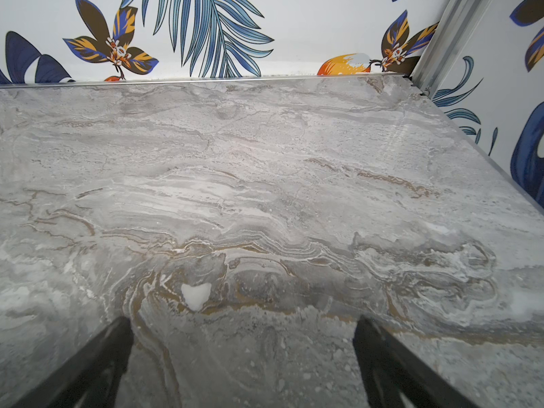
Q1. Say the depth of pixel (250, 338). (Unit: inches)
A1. Roughly 5.7 inches.

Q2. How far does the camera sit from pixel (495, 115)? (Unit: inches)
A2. Roughly 11.7 inches.

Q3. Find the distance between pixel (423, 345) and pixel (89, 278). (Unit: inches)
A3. Roughly 9.0 inches.

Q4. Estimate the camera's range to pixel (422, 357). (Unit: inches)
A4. Roughly 5.9 inches.

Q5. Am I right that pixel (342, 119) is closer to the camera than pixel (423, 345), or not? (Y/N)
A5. N.

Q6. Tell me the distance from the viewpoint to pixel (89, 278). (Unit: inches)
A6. Roughly 6.0 inches.

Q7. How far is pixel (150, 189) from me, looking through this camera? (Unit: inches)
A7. Roughly 8.2 inches.

